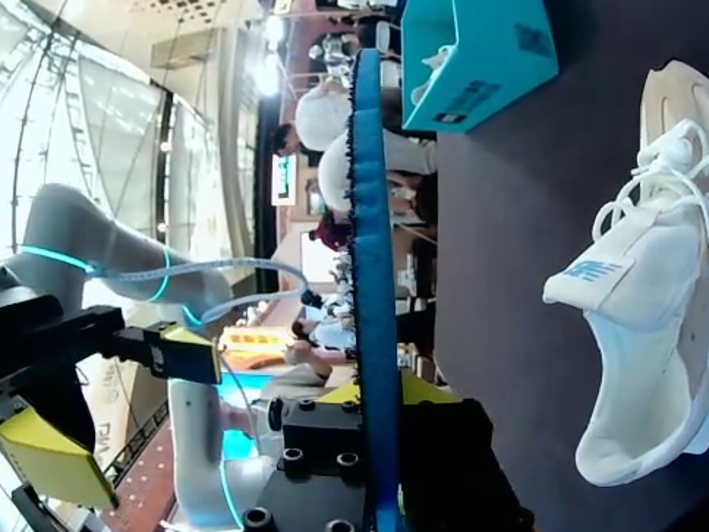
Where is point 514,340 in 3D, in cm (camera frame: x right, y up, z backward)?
(25.3, -12.2, -43.5)

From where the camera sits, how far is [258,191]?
21.980 ft

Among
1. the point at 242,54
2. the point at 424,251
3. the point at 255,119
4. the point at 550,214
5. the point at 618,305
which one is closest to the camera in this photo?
the point at 618,305

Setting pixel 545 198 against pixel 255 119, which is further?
pixel 255 119

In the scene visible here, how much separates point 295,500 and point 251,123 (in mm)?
7101

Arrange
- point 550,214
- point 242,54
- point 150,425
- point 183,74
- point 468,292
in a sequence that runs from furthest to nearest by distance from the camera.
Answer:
point 242,54, point 183,74, point 150,425, point 468,292, point 550,214

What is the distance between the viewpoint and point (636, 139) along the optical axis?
0.562 ft

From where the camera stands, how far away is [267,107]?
579.8cm

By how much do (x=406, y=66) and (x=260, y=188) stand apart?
6.646 metres

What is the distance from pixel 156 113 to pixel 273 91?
2491 millimetres

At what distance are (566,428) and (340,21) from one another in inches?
252.37

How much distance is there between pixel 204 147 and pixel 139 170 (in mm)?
1598

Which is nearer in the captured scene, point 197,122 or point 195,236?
point 197,122

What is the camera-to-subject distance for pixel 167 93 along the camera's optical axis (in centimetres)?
463.6

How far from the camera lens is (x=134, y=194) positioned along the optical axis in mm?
4301

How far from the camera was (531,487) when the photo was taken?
32.5 cm

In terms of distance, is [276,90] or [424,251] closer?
[424,251]

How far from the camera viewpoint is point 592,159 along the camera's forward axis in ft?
0.788

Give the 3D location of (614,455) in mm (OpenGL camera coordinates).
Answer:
(157, -122, -112)

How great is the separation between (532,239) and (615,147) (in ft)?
0.646

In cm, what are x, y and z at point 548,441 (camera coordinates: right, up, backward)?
(25.6, -24.6, -30.9)

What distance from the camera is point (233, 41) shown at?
177.74 inches

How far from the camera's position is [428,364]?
7.704 feet
